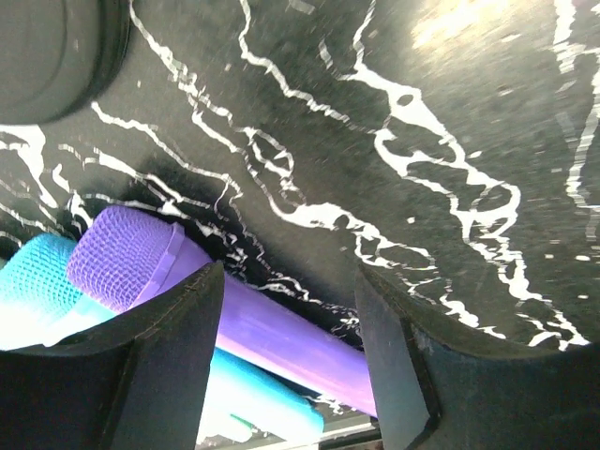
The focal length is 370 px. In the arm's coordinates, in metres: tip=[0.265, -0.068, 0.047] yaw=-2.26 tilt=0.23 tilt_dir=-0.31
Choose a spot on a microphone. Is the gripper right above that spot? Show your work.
Microphone: at (132, 257)
Spot straight below the gripper: (295, 222)
Gap right in the image ≈ -0.063 m
Gap up in the image ≈ 0.005 m, ignoring height (the point only appears below the landing spot because of the viewpoint)
Image right, in the arm's axes = (cos(yaw), sin(yaw)) = (cos(-2.26), sin(-2.26)) = (-0.636, -0.772)
Image up, in the arm's axes = (-sin(yaw), cos(yaw)) = (0.772, -0.636)
Move = gap right · image right + gap up · image up = -0.063 · (-0.636, -0.772) + 0.005 · (0.772, -0.636) = (0.044, 0.045) m
Target = tip + move = (0.265, -0.068) + (0.044, 0.045) = (0.309, -0.023) m
Distance to move = √(0.044² + 0.045²) = 0.063 m
Lined up (within 0.02 m)? 0.063 ≥ 0.02, so no
